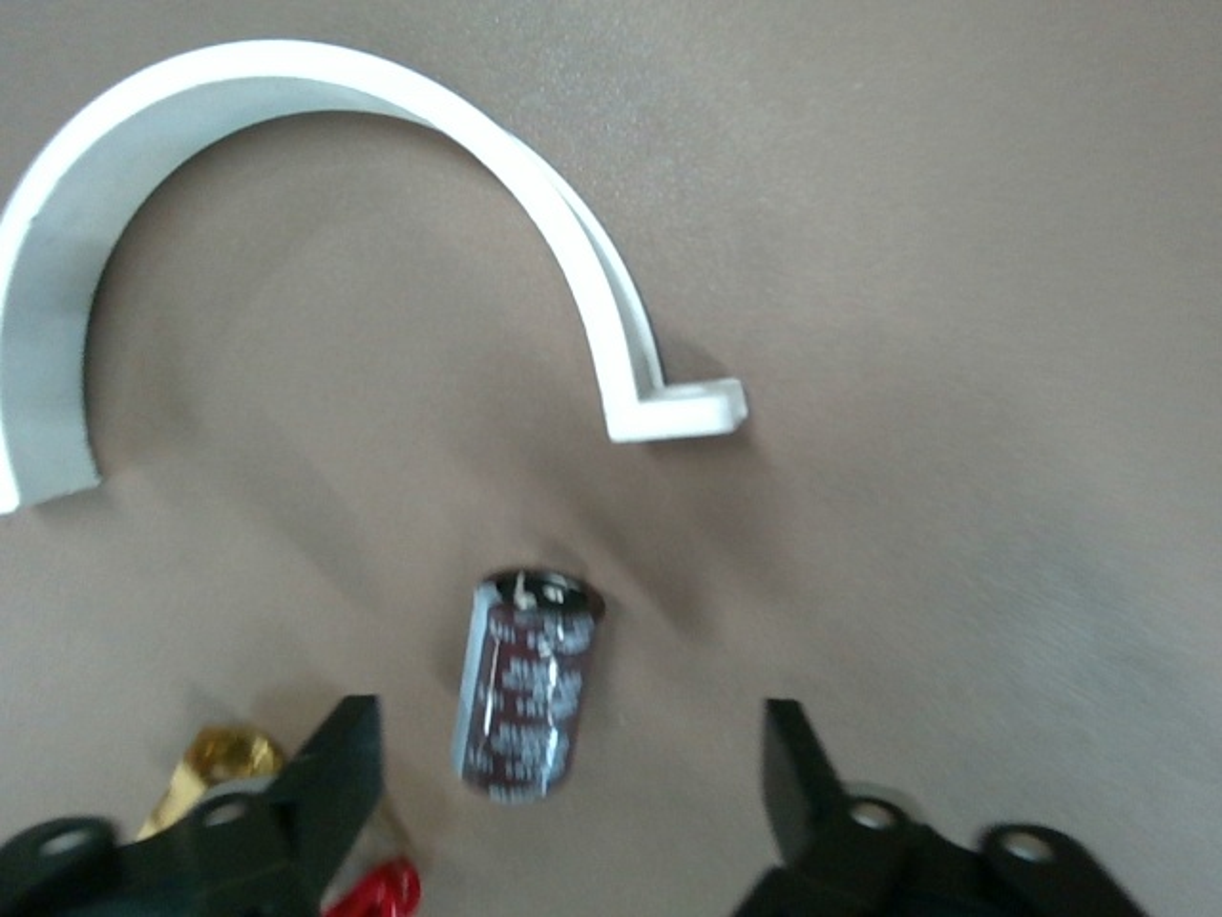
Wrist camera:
Operator: How wide do my fingers need to spread to hold the electrolytic capacitor? Answer in a sentence.
Robot: For the electrolytic capacitor, the width is 2.7 cm.
Operator: How long is the electrolytic capacitor, measured along its longest visible side? Answer in a sentence.
Robot: A ruler laid along the electrolytic capacitor would read about 5.3 cm.
